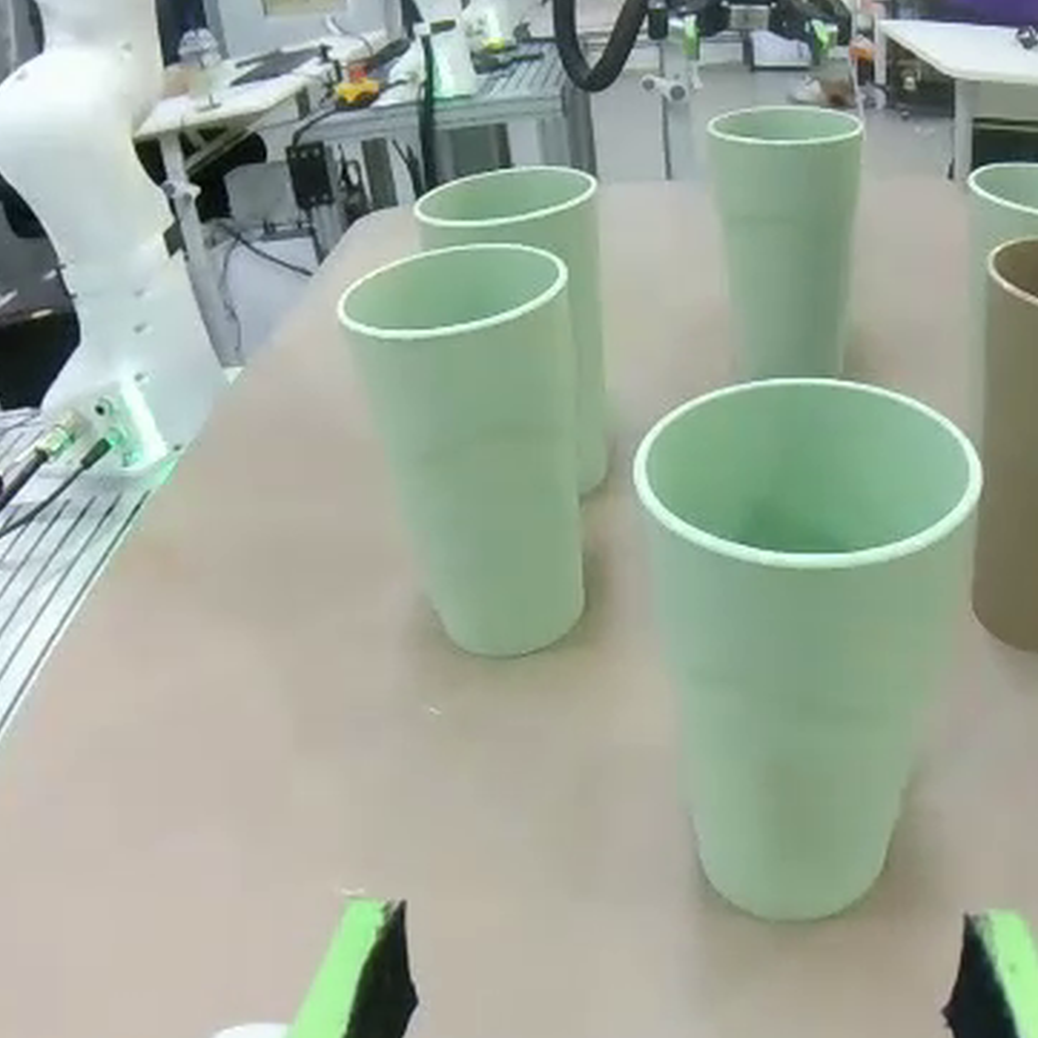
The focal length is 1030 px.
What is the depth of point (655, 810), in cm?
37.8
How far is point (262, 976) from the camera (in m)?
0.332
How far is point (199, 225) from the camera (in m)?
2.377
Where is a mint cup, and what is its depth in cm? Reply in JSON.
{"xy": [807, 503], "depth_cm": 30.7}
